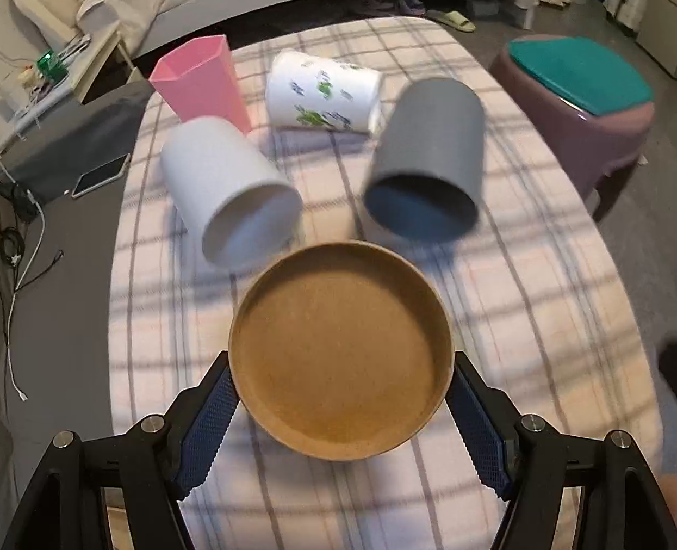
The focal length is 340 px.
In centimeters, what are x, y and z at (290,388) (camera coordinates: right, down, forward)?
(-1.6, 3.9, 11.0)

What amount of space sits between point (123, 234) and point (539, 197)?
1.161ft

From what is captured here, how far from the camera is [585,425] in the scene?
0.154 meters

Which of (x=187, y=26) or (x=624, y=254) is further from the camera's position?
(x=187, y=26)

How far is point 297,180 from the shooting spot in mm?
253

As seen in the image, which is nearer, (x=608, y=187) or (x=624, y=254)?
(x=608, y=187)

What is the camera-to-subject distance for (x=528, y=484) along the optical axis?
53mm

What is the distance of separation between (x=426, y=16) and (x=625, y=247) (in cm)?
130.8

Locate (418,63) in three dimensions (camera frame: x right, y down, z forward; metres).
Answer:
(0.085, -0.226, 0.301)

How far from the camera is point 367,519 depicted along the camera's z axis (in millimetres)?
155

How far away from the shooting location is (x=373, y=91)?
8.60 inches

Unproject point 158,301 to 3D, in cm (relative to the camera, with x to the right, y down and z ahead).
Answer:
(-13.5, 2.0, 22.6)

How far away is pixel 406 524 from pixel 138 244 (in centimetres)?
28.8

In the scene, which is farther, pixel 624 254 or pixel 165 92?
pixel 624 254

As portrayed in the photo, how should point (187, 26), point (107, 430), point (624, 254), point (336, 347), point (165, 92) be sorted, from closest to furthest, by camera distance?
point (336, 347)
point (165, 92)
point (107, 430)
point (624, 254)
point (187, 26)

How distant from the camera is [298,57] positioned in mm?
222

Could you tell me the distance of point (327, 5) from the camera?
1237 millimetres

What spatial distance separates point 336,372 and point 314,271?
0.036 metres

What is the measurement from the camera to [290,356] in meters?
0.112

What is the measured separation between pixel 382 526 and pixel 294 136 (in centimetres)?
29.7

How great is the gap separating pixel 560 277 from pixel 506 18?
5.921 ft

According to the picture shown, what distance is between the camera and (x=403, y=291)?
11.5 cm

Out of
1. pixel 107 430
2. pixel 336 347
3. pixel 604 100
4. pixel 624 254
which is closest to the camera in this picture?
pixel 336 347
